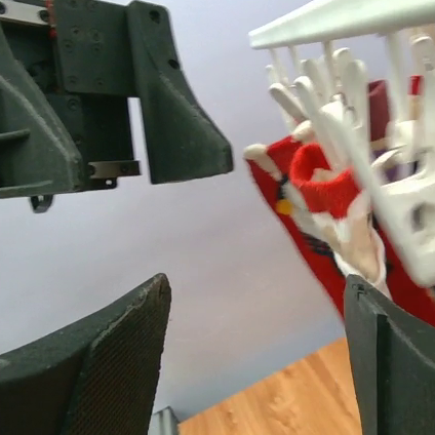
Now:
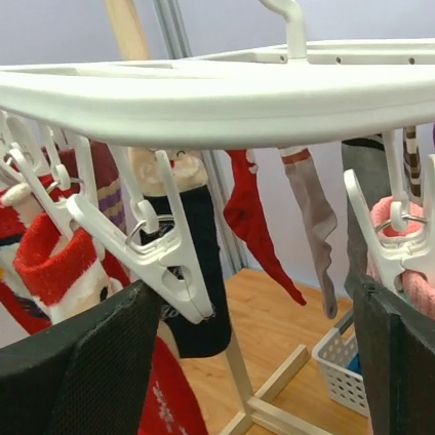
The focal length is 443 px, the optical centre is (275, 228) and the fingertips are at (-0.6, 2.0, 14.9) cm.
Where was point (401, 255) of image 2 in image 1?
out of view
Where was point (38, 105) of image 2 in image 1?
[330, 16]
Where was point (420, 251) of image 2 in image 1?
out of view
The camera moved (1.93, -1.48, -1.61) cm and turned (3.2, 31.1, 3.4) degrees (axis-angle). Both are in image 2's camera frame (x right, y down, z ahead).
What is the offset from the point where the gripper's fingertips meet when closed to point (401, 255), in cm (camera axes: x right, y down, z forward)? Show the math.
Same point in image 1: out of view, so can't triangulate
Depth by eye ~ 13.3 cm
Right of the camera = (x - centre x) * depth / focal length = (401 - 275) * 13.3 / 443 = 3.8 cm
Down from the camera = (y - centre y) * depth / focal length = (255 - 228) * 13.3 / 443 = 0.8 cm
Offset = (right, down, depth) - fingertips = (3.8, 0.8, 13.3) - (-0.6, 2.0, 14.9) = (4.4, -1.2, -1.6) cm
Between the fingers? no
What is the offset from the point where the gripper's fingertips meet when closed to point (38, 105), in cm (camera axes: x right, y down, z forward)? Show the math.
Same point in image 1: (330, 16)
Lens distortion: small
With the camera's turn undone = (330, 16) rotated by (-3.2, -31.1, -3.4) degrees = (66, 33)
Disparity in y = 33 - 105 = -72 px
Pixels from centre = 33 - 228 = -195 px
Depth = (focal length * move down - pixels from centre * move ahead) / disparity = (443 * (-1.48) - (-195) * (-1.61)) / (-72) = (-655.64 - 313.95) / (-72) = -969.59 / (-72) = 13.5 cm
Right of the camera = (x - centre x) * depth / focal length = (38 - 275) * 13.5 / 443 = -7.2 cm
Down from the camera = (y - centre y) * depth / focal length = (105 - 228) * 13.5 / 443 = -3.7 cm
Offset = (right, down, depth) - fingertips = (-7.2, -3.7, 13.5) - (-0.6, 2.0, 14.9) = (-6.6, -5.7, -1.4) cm
Between the fingers? no
